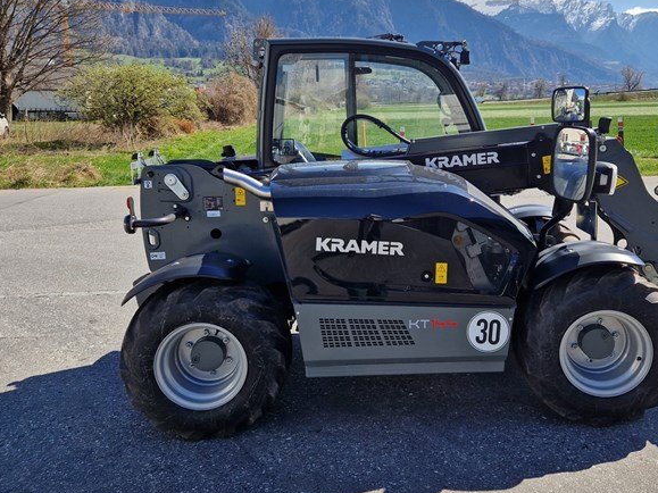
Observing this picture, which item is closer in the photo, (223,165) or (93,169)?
(223,165)

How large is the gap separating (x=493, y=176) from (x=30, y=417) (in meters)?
3.36

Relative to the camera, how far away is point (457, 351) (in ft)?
11.3

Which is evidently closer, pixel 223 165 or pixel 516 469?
pixel 516 469

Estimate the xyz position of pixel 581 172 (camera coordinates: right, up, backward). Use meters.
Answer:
(1.51, 0.45, -3.62)

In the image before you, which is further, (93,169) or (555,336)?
(93,169)

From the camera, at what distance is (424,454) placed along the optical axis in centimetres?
329

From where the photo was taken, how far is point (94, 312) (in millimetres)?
5941

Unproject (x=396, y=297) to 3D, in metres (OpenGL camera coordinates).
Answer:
(0.37, -0.27, -3.39)

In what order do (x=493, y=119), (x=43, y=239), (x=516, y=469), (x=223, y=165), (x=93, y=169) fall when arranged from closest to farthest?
(x=516, y=469)
(x=223, y=165)
(x=43, y=239)
(x=93, y=169)
(x=493, y=119)

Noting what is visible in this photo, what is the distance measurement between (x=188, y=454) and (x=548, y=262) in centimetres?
224

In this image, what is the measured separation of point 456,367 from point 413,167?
4.15ft

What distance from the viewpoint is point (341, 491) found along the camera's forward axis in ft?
9.93

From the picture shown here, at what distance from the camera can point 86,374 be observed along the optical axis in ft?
15.0

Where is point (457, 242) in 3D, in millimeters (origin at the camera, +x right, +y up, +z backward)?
(698, 22, -3347)

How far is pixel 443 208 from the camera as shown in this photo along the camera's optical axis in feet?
10.9

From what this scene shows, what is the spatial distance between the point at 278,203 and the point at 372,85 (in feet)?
5.77

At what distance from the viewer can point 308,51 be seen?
4.55m

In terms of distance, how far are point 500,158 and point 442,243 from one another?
4.29 feet

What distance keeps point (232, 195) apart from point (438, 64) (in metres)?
1.96

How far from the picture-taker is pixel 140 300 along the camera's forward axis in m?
3.85

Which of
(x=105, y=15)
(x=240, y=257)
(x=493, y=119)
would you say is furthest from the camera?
(x=493, y=119)

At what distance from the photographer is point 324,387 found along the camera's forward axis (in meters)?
4.09
